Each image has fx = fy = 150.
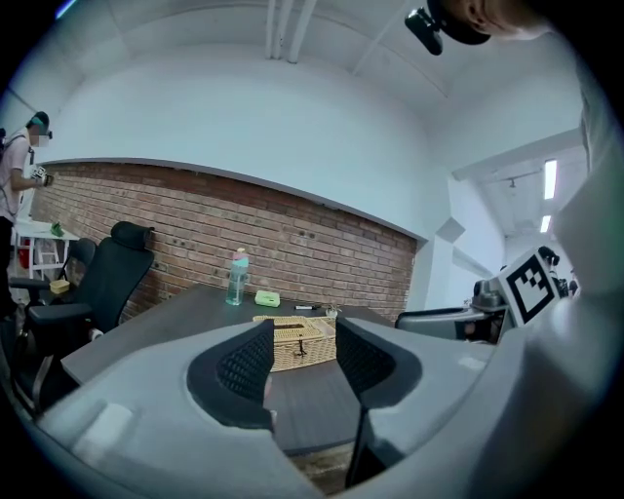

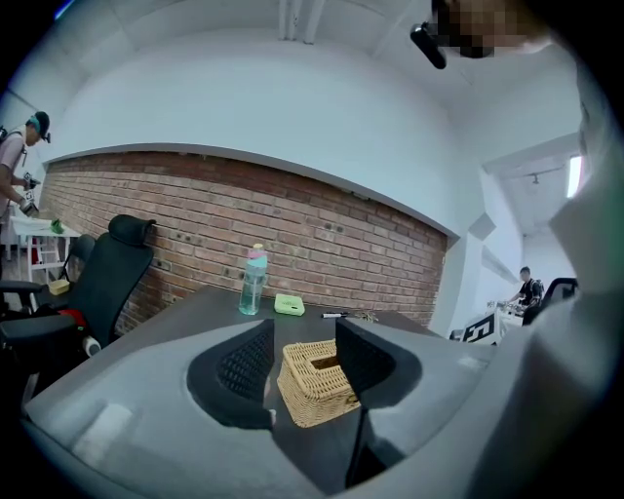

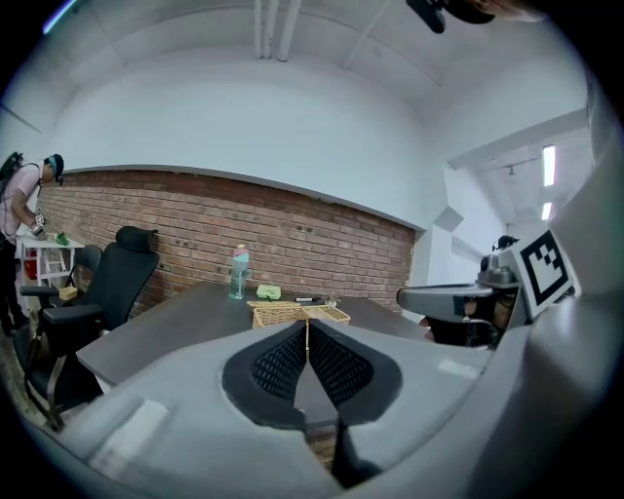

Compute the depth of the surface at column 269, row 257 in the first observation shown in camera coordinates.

0.907 meters

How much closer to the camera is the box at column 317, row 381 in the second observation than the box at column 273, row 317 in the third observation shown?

0.273 meters

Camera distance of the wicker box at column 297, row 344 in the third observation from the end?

0.331 meters

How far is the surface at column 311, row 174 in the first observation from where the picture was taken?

0.849 meters

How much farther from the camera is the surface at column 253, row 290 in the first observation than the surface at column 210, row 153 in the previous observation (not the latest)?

0.267 meters

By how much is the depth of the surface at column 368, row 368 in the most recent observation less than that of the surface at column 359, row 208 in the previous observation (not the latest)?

0.801 meters

